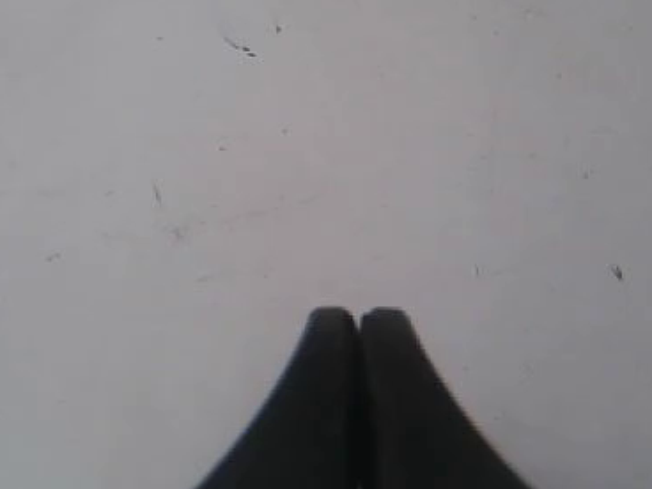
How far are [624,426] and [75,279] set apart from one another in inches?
6.04

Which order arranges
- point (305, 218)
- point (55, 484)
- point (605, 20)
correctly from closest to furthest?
point (55, 484)
point (305, 218)
point (605, 20)

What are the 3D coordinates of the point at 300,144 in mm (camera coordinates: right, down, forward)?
(-8, -33, 283)

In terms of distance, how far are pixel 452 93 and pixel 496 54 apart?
2.7 cm

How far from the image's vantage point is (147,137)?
0.285 metres

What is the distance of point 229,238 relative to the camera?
261mm

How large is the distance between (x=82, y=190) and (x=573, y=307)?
151 millimetres

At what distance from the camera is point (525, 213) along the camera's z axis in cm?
26.7

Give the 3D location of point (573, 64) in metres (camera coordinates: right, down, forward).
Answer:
(0.089, -0.064, 0.306)

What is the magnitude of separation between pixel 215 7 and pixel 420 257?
134 mm

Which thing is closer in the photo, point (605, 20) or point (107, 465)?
point (107, 465)

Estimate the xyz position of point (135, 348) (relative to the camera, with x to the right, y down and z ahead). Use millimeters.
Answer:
(-51, 27, 241)

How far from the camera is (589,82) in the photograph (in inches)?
11.85

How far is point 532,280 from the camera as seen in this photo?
0.830 ft

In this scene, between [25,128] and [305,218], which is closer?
[305,218]

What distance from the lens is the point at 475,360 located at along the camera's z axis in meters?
0.239

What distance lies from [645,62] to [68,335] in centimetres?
21.5

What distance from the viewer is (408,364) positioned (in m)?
0.101

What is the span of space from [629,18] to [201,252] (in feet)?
0.609

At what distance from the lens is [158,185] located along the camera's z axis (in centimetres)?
27.3

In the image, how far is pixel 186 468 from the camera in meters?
0.222

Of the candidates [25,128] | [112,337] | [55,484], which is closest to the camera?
[55,484]

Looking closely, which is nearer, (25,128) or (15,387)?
(15,387)
